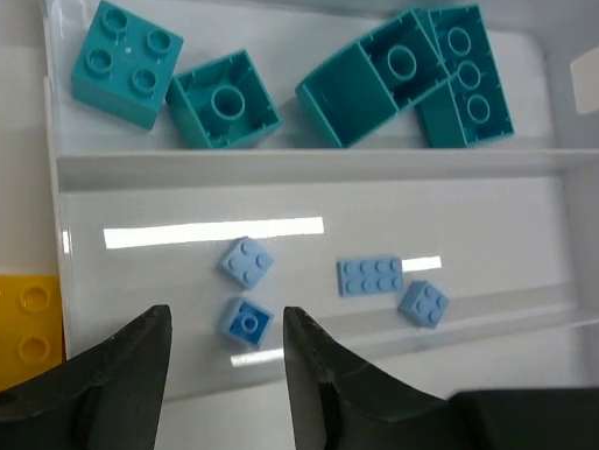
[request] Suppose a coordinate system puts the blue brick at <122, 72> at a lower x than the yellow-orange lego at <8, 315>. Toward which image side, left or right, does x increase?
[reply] left
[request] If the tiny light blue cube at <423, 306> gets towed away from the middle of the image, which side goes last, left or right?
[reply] left
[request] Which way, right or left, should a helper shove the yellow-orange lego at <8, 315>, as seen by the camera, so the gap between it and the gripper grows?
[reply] left
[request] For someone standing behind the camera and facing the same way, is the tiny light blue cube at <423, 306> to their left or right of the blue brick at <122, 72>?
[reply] right
